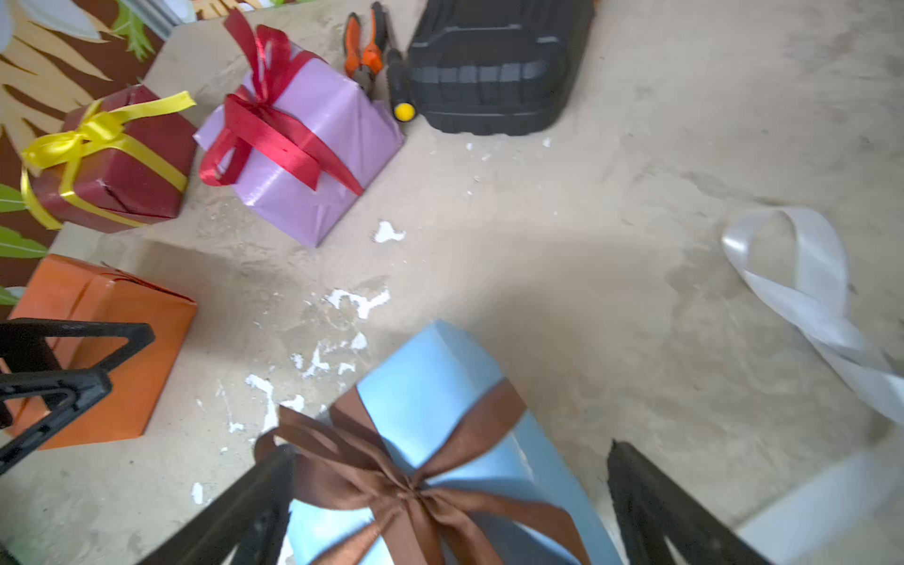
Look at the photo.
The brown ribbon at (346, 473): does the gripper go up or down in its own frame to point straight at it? down
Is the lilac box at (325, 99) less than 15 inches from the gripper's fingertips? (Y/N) Y
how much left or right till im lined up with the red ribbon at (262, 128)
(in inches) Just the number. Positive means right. -5.9
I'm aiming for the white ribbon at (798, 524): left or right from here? right
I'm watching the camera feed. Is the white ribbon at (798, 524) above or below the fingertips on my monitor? below
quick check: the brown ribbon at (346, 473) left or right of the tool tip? left
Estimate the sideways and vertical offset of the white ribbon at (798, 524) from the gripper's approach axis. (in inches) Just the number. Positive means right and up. [7.3, -3.8]
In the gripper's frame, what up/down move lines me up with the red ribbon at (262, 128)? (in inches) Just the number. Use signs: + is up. 3.0
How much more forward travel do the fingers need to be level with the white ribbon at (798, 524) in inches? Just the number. 1.4
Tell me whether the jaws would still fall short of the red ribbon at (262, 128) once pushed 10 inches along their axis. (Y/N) N
